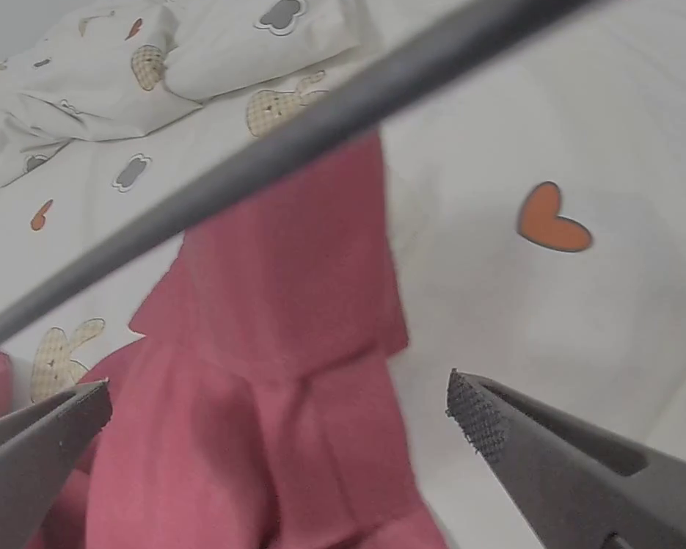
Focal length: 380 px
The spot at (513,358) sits 16.4 centimetres from the camera.
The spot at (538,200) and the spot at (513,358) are 8.5 centimetres apart.
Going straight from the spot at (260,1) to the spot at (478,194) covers 25.3 centimetres.
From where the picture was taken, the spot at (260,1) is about 27.5 centimetres away.
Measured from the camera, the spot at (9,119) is 35.4 centimetres away.
